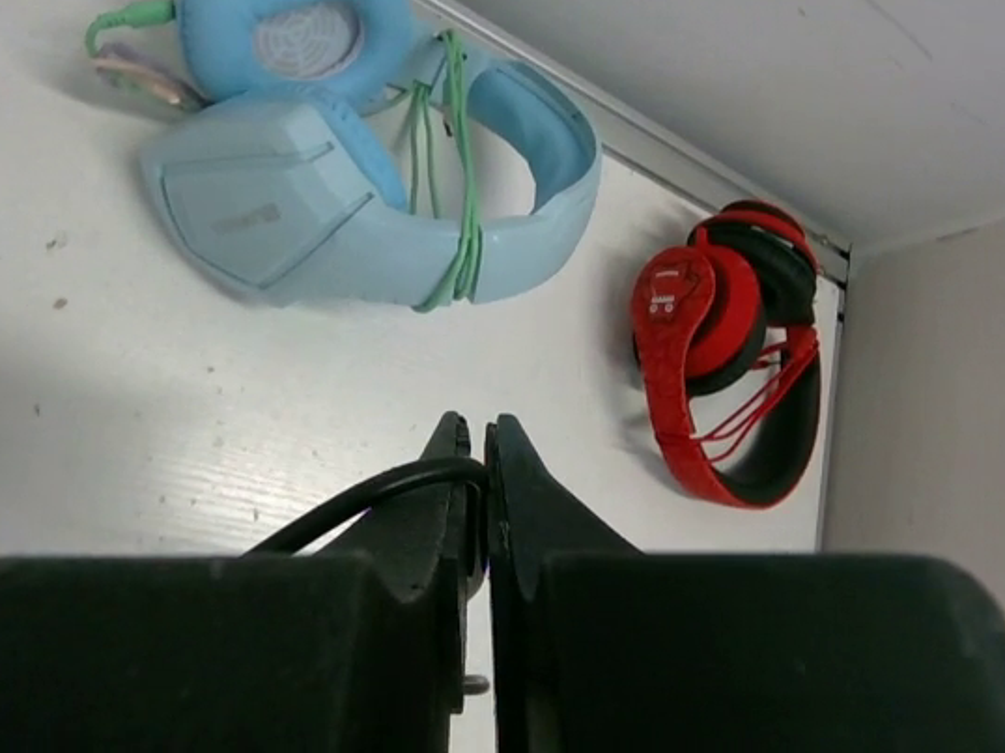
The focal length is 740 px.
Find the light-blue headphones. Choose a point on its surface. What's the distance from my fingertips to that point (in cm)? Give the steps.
Where the fingertips would meet: pixel (475, 425), depth ≈ 14.9 cm
Light-blue headphones: pixel (275, 187), depth ≈ 28.6 cm
Ahead = object depth - fingertip depth = 28.6 - 14.9 = 13.7 cm
Right of the fingertips ≈ -8.0 cm
Down from the fingertips ≈ -7.1 cm
Total distance = √(ahead² + right² + down²) = √(13.7² + (-8.0)² + (-7.1)²) = 17.4 cm
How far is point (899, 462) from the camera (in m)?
0.605
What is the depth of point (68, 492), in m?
0.315
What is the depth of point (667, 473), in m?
0.492
